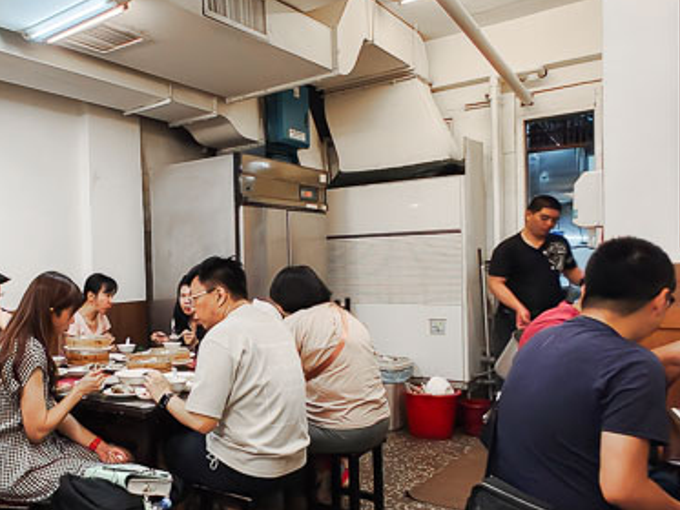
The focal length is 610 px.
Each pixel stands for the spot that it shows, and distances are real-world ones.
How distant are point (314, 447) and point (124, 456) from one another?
3.01 ft

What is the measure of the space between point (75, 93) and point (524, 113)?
4253mm

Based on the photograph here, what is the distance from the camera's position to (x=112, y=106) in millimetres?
4758

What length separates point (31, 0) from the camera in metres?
2.97

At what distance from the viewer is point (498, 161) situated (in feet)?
21.3

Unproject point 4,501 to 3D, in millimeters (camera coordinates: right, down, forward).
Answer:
(-1184, 884, 1877)

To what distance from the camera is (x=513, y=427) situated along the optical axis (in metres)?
1.85

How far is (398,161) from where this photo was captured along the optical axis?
243 inches

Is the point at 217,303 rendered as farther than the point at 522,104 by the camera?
No

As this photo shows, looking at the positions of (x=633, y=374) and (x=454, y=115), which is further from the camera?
(x=454, y=115)

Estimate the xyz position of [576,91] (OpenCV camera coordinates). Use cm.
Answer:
(196, -142, 632)

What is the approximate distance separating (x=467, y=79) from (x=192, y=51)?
3336 millimetres

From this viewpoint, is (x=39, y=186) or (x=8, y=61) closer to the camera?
(x=8, y=61)

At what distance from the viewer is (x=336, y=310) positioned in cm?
298

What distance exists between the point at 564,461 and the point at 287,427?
3.11ft

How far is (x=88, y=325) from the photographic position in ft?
12.8

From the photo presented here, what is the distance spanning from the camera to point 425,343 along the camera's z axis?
580cm

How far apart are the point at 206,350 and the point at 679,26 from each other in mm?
2776

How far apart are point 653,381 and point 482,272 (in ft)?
14.6

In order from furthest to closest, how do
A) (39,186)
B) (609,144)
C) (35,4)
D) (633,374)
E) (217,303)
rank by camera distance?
(39,186)
(609,144)
(35,4)
(217,303)
(633,374)

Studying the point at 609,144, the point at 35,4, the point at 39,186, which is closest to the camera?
the point at 35,4

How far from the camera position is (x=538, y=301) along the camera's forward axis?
4.72 metres

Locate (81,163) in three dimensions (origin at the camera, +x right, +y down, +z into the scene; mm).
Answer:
(-2151, -775, 4714)
